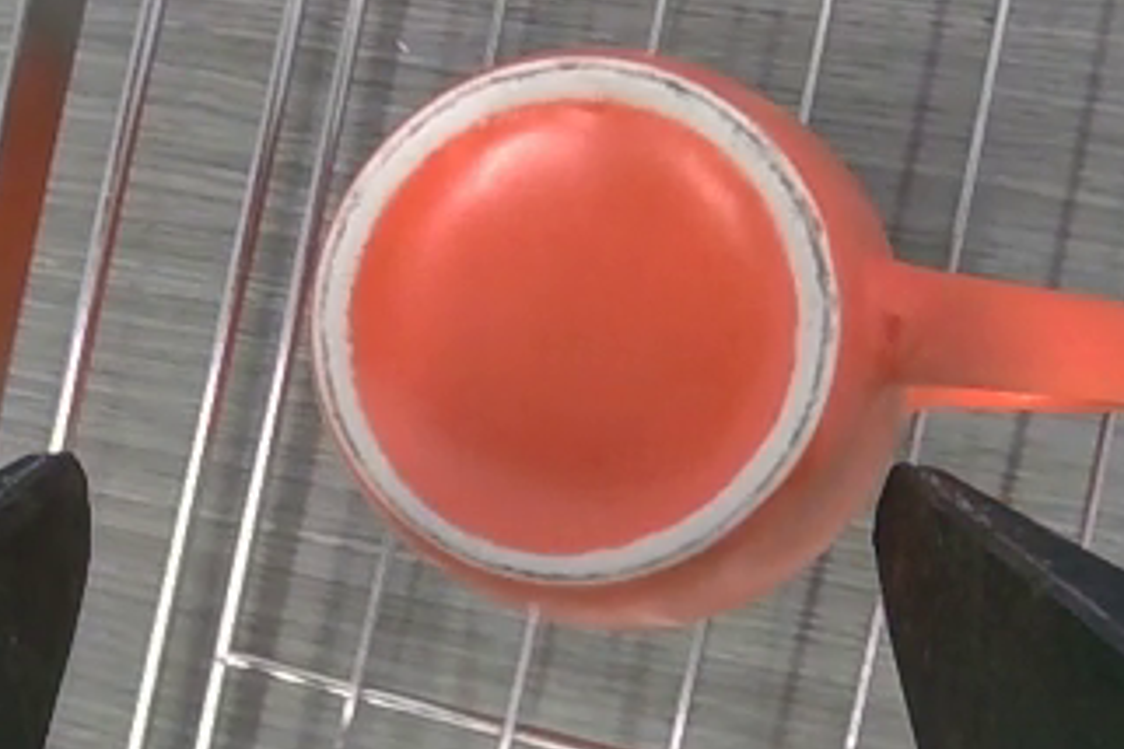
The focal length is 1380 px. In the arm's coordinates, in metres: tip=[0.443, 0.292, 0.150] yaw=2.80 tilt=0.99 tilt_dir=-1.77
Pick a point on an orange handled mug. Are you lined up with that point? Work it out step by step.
Orange handled mug: at (628, 348)
Spot straight below the gripper: (473, 493)
Error right in the picture ≈ 0.018 m
Error up in the picture ≈ 0.015 m
Picture right, in the arm's axes = (cos(yaw), sin(yaw)) = (cos(2.80), sin(2.80)) = (-0.942, 0.335)
Picture up, in the arm's axes = (-sin(yaw), cos(yaw)) = (-0.335, -0.942)
Move = error right · picture right + error up · picture up = 0.018 · (-0.942, 0.335) + 0.015 · (-0.335, -0.942) = (-0.022, -0.008) m
New position = tip + move = (0.443, 0.292) + (-0.022, -0.008) = (0.421, 0.284) m
Length of the move = √((-0.022)² + (-0.008)²) = 0.023 m
Lined up (within 0.02 m)? 0.023 ≥ 0.02, so no
